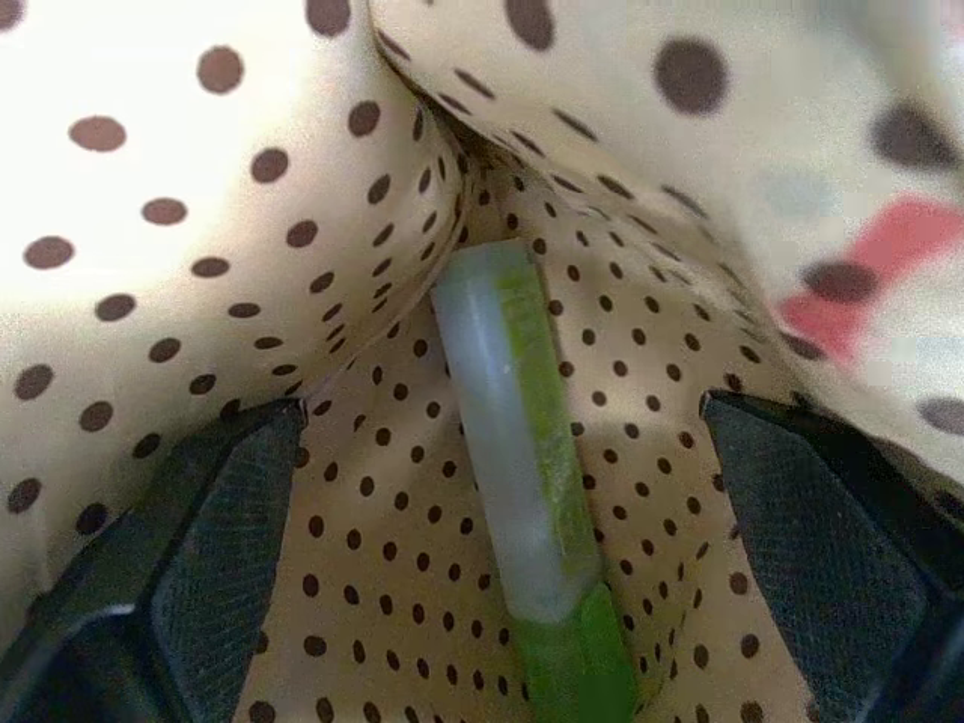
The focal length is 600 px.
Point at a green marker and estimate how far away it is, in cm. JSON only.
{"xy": [512, 439], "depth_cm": 12.5}
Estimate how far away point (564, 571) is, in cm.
12.8
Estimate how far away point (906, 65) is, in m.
0.037
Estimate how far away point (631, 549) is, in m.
0.136
